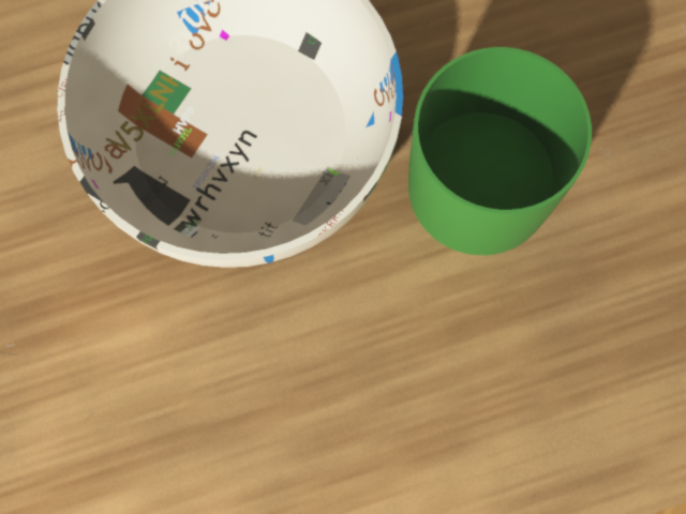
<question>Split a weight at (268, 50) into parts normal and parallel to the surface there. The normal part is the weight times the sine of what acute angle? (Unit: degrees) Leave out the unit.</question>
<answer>90</answer>
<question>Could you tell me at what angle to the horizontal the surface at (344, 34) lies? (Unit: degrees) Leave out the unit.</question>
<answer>59</answer>
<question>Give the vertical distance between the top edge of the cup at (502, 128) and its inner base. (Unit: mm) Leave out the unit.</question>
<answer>45</answer>
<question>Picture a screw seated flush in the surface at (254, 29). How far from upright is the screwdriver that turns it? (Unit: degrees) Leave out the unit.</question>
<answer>40</answer>
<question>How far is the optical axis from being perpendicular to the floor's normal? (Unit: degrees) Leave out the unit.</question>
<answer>76</answer>
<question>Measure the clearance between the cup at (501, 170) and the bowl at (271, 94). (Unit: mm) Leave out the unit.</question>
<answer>4</answer>
